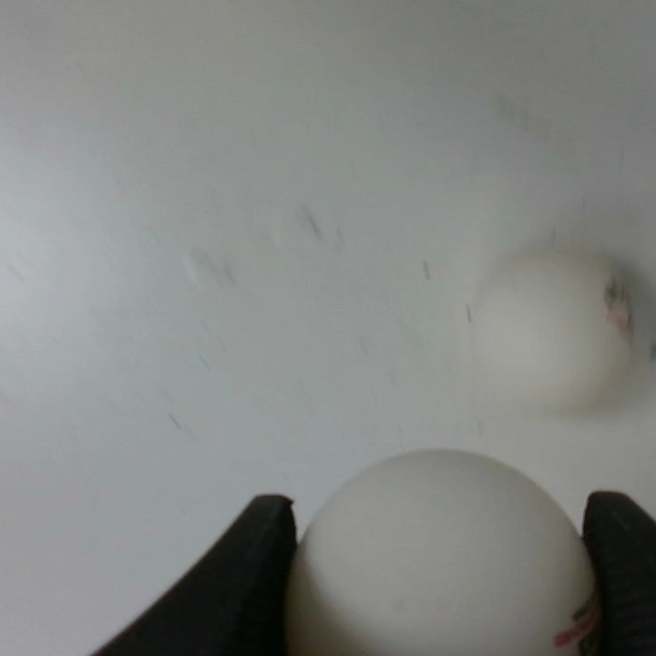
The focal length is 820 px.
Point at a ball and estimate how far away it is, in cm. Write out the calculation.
Position in the image: (442, 570)
Edges: (296, 553), (587, 553)
Size in the image = 587 - 296 = 291 px
Physical size ~ 3.6 cm
Distance = focal length * physical size / size in the image = 820 * 3.6 / 291 = 10.1 cm
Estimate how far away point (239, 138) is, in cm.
20.3
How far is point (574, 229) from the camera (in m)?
0.209
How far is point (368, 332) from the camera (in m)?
0.214
